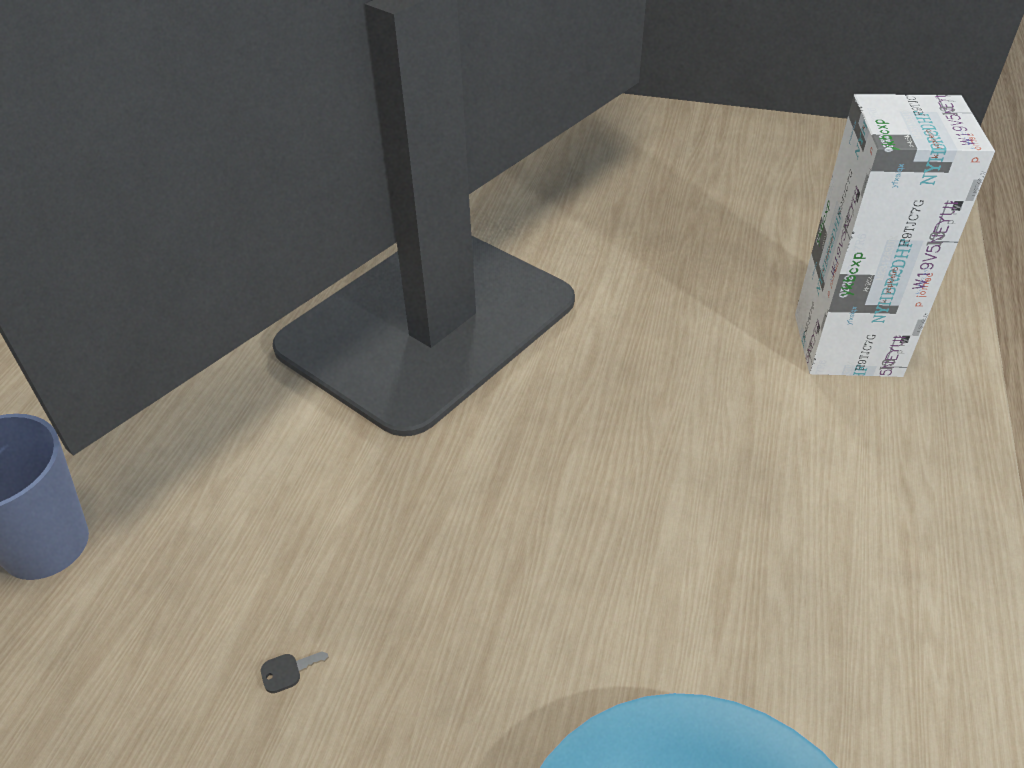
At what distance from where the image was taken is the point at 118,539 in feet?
2.004

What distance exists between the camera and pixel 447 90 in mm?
602

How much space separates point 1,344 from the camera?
0.753 metres

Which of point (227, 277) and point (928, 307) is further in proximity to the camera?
point (928, 307)

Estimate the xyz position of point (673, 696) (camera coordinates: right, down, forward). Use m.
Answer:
(0.090, 0.174, 0.500)

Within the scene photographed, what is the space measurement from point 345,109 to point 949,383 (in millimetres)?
496

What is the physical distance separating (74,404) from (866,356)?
55.4cm

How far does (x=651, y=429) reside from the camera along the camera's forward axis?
2.207ft

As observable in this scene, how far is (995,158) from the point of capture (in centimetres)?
256.3

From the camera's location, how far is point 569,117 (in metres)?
0.781

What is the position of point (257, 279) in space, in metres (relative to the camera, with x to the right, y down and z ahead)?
(-0.164, -0.068, 0.581)

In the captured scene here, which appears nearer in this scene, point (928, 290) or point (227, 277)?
point (227, 277)

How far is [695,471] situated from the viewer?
2.112 ft

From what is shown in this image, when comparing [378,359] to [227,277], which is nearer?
[227,277]

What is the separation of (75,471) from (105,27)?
34.6 cm

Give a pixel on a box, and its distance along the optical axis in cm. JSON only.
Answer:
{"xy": [888, 230], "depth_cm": 61.1}

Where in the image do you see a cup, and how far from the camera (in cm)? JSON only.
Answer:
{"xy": [43, 508], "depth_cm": 54.9}

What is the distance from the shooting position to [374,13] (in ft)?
1.790

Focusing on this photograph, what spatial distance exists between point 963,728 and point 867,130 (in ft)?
1.214
